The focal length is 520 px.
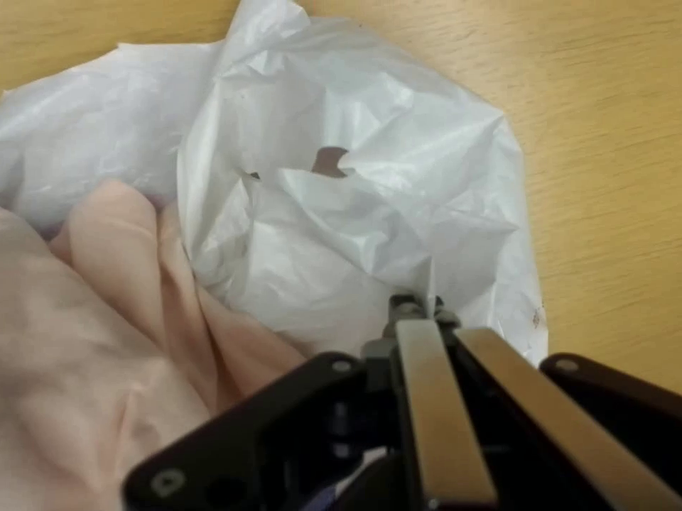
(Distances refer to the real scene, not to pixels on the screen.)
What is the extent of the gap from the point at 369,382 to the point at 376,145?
0.094 meters

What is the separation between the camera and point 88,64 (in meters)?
0.209

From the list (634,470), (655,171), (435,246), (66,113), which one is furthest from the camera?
(655,171)

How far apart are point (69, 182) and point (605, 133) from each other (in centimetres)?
26.7

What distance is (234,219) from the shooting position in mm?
206

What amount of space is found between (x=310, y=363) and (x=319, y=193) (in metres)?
0.084

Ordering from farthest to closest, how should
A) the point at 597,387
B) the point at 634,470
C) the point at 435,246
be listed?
the point at 435,246, the point at 597,387, the point at 634,470

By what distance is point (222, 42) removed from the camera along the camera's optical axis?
21.3 centimetres

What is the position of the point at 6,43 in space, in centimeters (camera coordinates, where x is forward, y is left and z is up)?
(20.9, 13.6, 8.7)

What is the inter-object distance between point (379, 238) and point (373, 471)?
0.104m

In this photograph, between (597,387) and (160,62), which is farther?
(160,62)

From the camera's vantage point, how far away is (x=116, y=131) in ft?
0.709

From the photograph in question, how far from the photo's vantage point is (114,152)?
0.218 m

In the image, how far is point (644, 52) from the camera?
0.276 m

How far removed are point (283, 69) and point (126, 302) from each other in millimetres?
106

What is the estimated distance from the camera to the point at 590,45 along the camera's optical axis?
0.268 meters

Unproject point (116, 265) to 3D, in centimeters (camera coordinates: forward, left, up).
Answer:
(20.4, 8.9, -0.4)

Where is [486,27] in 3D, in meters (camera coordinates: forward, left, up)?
(0.253, -0.069, 0.109)

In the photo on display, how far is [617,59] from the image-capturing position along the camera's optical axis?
0.898 feet

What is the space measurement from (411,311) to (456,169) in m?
0.059

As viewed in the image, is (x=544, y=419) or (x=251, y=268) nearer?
(x=544, y=419)

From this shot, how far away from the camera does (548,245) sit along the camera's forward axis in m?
0.296

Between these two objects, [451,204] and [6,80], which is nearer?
[451,204]
